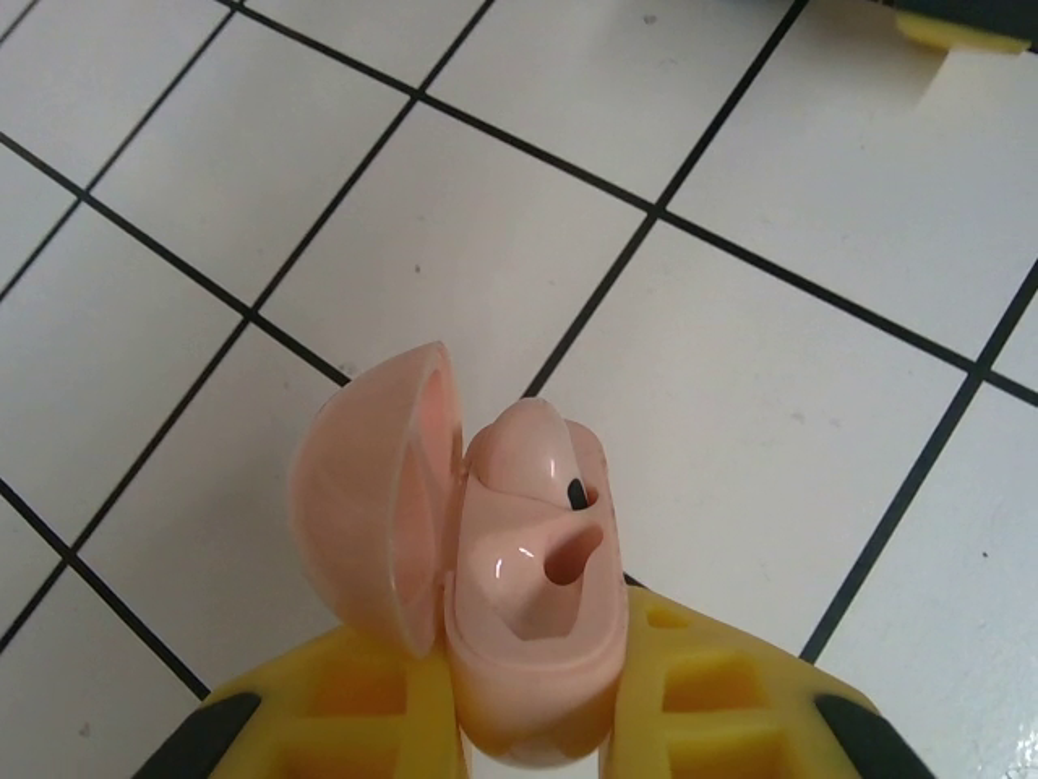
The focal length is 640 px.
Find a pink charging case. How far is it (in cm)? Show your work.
Location: (480, 559)
Edge pixels: (330, 400), (620, 669)
Size in pixels = sqrt((620 - 330)**2 + (669 - 400)**2) = 396 px
Real size ~ 4.5 cm
Depth = focal length * real size / size in pixels = 640 * 4.5 / 396 = 7.3 cm
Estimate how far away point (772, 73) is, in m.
0.206
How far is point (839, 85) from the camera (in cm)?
20.1
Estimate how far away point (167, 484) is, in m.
0.212
